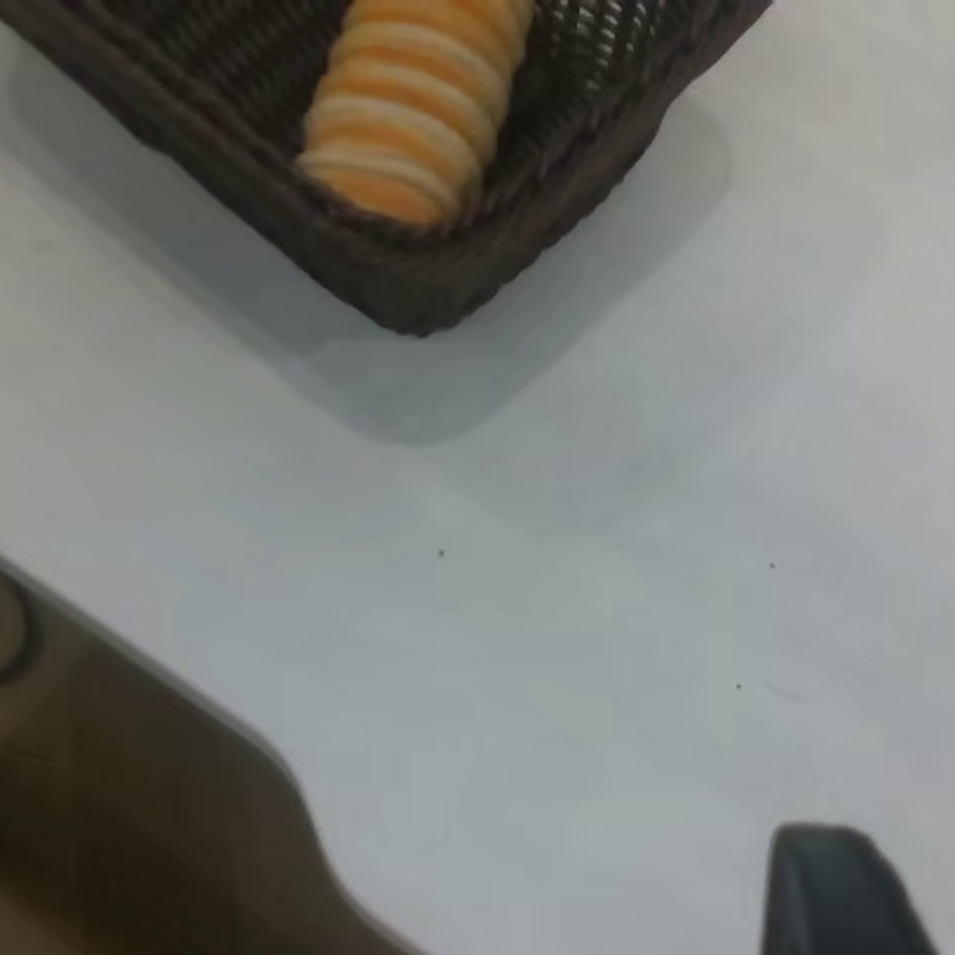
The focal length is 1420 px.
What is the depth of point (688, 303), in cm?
51.4
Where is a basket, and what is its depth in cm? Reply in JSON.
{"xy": [461, 249], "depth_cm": 42.2}
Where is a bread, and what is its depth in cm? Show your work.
Position in the image: (407, 106)
Opposite edges: (326, 69), (504, 124)
Span in the image = √((504 − 326)² + (124 − 69)²) = 186 px
Actual span ≈ 6.3 cm
Distance from the camera = focal length × actual span ÷ span in the image = 1420 × 6.3 ÷ 186 = 48.1 cm
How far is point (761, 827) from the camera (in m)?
0.431
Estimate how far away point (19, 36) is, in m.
0.553
